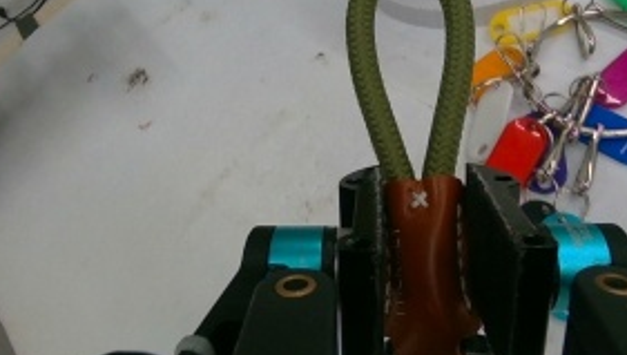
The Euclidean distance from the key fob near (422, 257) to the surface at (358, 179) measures 23 millimetres.
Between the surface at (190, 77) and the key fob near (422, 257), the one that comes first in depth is the key fob near (422, 257).
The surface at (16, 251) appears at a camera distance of 350 millimetres.
